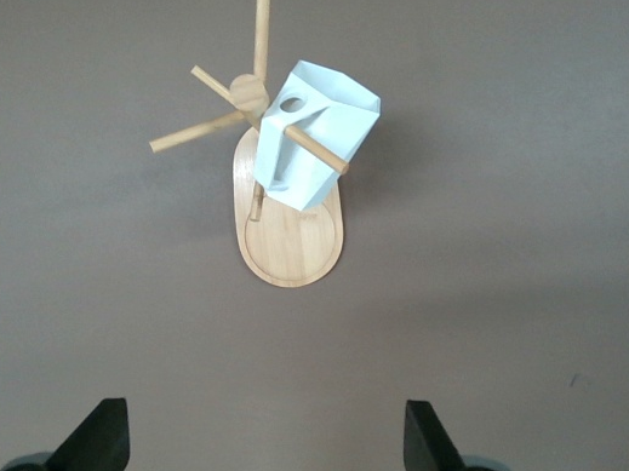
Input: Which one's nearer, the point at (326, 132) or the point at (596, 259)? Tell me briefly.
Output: The nearer one is the point at (326, 132).
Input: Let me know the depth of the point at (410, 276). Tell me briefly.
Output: 24.4 in or so.
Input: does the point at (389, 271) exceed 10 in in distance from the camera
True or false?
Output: True
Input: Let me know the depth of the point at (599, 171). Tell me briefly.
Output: Looks like 23.9 in.
